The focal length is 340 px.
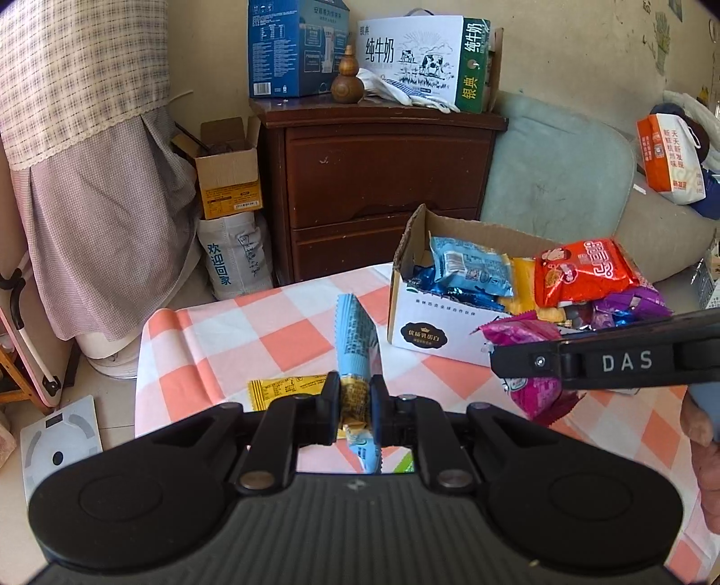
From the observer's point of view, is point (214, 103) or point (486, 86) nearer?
point (486, 86)

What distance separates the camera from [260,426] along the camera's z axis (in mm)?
81

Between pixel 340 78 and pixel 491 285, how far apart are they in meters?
0.432

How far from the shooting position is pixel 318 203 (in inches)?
22.54

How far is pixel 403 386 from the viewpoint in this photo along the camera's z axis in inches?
11.04

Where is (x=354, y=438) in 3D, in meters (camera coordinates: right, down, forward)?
(0.000, 0.059, 0.137)

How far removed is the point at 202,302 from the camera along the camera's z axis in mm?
748

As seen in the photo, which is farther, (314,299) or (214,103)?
(214,103)

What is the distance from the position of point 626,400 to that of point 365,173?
0.528 m

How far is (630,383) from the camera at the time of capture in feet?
0.274

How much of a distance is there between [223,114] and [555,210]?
0.818 m

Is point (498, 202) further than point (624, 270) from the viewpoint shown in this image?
Yes

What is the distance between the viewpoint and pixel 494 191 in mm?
673

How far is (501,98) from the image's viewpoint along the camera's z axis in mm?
567

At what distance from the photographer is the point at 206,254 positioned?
0.715 m

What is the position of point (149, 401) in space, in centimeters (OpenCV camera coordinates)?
(-18.5, 8.9, 25.2)

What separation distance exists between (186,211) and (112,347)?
0.325m
